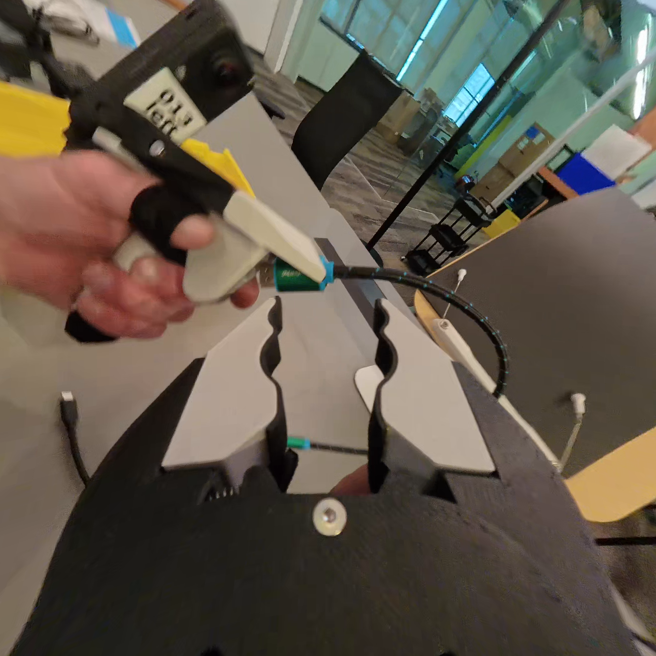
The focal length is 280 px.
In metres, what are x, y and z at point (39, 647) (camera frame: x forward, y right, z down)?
(0.039, -0.041, 0.045)

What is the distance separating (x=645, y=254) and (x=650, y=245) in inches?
1.12

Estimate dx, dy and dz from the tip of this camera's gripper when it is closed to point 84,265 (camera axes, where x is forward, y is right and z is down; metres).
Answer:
(0.005, -0.141, -0.021)

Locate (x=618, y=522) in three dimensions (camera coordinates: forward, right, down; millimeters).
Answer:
(1909, 2018, 1350)

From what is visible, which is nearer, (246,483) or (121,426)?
(246,483)

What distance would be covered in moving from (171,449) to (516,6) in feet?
22.519

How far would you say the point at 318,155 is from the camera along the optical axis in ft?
3.717

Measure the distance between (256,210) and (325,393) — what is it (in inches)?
13.17

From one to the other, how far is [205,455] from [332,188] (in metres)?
3.042

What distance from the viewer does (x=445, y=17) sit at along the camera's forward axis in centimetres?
460.0

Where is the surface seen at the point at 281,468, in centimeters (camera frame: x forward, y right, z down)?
(31.5, -5.4, 16.0)

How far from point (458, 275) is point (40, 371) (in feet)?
1.624

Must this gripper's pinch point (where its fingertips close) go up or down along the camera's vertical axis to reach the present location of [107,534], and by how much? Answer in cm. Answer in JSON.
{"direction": "down", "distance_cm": 5.2}

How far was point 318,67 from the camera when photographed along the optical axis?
14.357 feet

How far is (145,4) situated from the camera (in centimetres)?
101.0

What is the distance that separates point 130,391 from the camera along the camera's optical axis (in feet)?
0.970

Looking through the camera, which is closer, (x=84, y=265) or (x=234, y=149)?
(x=84, y=265)

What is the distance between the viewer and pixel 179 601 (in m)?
0.040

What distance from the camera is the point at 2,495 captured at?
0.213m

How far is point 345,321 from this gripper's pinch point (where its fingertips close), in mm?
400

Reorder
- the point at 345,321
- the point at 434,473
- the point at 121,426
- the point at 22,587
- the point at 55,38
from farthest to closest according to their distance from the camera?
1. the point at 55,38
2. the point at 345,321
3. the point at 121,426
4. the point at 22,587
5. the point at 434,473

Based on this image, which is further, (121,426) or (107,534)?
(121,426)

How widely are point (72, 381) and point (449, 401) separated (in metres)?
0.352

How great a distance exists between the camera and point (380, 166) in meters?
4.121

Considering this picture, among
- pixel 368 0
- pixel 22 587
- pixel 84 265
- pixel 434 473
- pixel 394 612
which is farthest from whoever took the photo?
pixel 368 0

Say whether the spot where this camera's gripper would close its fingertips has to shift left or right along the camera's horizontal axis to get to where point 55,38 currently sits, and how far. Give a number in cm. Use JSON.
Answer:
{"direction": "left", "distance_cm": 60.3}

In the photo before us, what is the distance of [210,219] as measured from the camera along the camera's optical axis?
13.6cm
